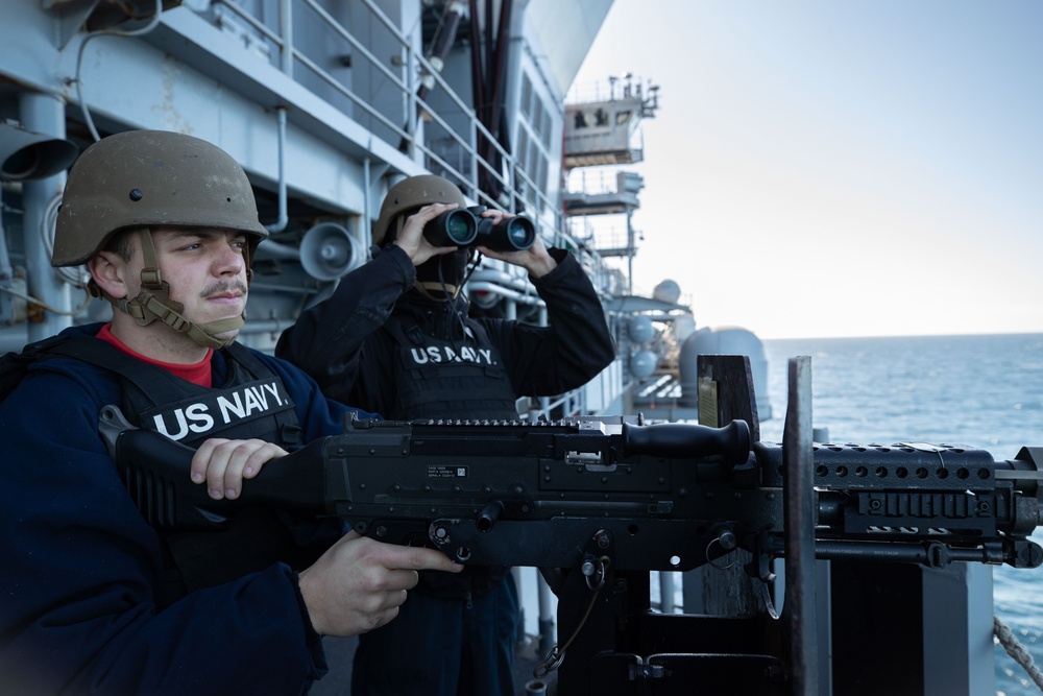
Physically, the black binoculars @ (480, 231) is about 216 mm in length.
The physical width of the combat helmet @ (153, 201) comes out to 255 mm.
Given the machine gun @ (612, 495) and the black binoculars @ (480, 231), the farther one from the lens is the black binoculars.
